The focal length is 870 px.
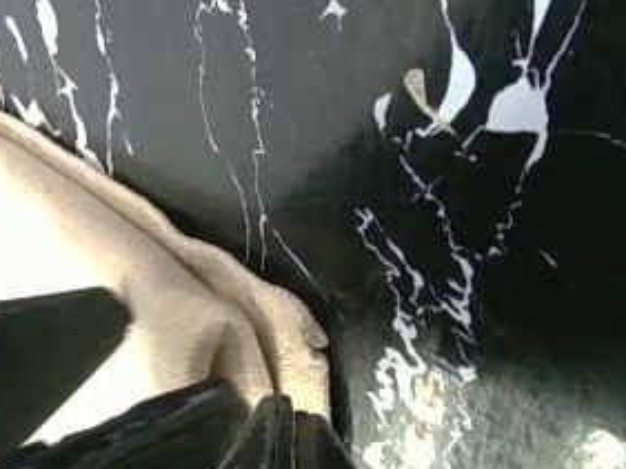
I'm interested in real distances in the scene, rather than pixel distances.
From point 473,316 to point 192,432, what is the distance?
51 mm

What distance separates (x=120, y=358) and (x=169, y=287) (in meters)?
0.019

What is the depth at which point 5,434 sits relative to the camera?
16.6cm

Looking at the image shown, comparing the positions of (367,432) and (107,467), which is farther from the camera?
(367,432)

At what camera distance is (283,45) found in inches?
5.62

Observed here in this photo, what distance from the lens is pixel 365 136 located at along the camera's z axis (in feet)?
0.446

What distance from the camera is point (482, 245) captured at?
0.126 metres

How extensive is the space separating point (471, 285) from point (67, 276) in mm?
103

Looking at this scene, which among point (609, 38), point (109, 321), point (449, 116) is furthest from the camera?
point (109, 321)

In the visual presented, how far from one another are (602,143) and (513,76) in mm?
14

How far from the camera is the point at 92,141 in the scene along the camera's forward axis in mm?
208

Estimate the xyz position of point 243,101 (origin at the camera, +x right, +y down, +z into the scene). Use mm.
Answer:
(-12, -23, 156)

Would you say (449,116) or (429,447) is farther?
(429,447)

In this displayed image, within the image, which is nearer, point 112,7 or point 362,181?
point 362,181

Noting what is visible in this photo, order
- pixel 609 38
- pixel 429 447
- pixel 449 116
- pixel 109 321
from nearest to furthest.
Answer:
pixel 609 38 → pixel 449 116 → pixel 429 447 → pixel 109 321

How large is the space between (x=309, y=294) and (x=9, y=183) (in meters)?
0.096

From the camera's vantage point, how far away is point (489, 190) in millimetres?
121

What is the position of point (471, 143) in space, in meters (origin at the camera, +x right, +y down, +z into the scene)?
(0.022, -0.012, 0.121)

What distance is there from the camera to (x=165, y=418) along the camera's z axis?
14.2cm

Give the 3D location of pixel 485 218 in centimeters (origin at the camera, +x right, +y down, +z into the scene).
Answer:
(2.4, -0.2, 12.4)

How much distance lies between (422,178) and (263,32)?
3.8 centimetres

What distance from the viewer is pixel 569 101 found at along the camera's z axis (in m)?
0.107

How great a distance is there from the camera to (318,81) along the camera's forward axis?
0.457ft
